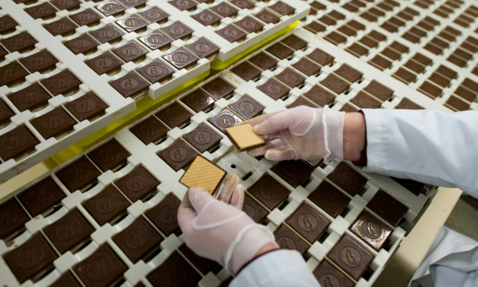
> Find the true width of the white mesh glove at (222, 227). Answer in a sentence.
My estimate is 86 millimetres.
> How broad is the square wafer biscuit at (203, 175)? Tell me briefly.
Probably around 52 millimetres.
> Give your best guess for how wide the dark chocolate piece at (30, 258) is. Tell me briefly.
Something like 52 millimetres.
